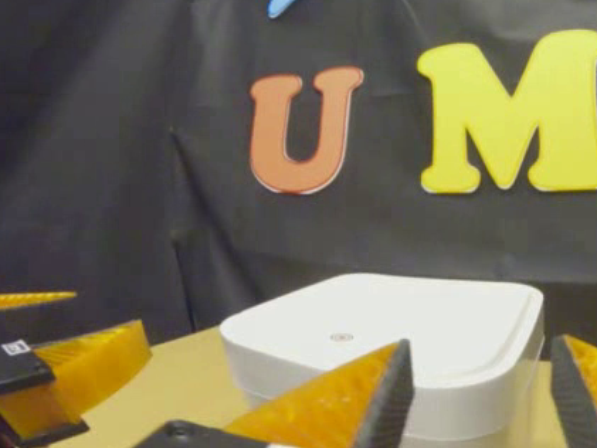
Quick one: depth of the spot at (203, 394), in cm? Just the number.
73.6
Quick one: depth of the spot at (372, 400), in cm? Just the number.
11.6
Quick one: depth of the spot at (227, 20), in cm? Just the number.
114.4
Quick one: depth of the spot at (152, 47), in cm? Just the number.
117.9
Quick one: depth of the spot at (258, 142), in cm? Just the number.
105.7
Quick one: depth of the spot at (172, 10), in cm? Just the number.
119.0
